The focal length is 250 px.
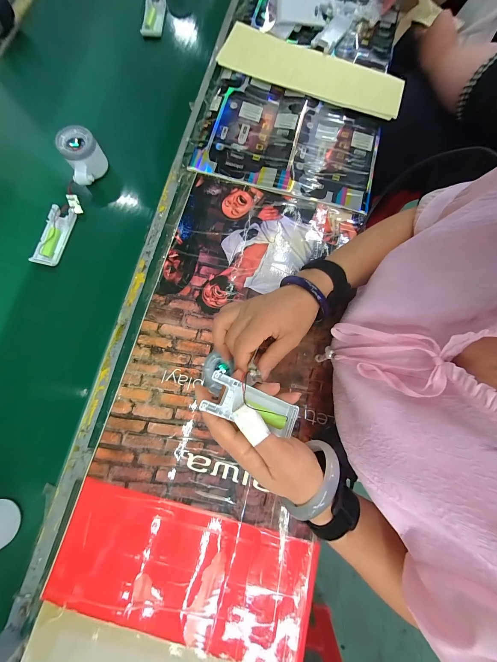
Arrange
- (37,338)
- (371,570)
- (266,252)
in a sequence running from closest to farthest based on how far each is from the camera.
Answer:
(371,570), (266,252), (37,338)

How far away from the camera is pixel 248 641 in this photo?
0.981ft

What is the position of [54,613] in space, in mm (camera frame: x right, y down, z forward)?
(-234, 340, 295)

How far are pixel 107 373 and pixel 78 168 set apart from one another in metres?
0.34

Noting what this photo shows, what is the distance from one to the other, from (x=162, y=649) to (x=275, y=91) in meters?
0.88

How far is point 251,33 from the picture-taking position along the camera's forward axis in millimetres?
494

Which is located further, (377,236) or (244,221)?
(244,221)

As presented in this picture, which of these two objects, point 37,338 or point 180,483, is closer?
point 180,483

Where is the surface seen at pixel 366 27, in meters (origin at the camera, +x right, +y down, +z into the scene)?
(0.243, -0.624, 0.504)

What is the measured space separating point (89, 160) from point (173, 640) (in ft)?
2.27

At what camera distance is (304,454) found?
219 millimetres

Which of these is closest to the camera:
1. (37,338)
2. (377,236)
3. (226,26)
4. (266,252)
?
(377,236)

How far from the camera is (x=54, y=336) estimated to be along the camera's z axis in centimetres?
92.6

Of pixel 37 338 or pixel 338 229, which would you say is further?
pixel 37 338

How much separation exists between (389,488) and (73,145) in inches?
24.22

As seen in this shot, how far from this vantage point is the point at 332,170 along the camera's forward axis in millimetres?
439

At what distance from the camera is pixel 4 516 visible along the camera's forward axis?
1.037 feet

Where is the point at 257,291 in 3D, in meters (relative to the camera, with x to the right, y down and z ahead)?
(0.015, -0.064, 0.394)

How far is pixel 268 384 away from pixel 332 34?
2.309ft

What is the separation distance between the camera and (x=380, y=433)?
0.685 ft

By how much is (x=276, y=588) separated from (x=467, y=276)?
41.5 centimetres

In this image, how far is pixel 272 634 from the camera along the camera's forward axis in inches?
11.88

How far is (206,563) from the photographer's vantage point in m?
0.31
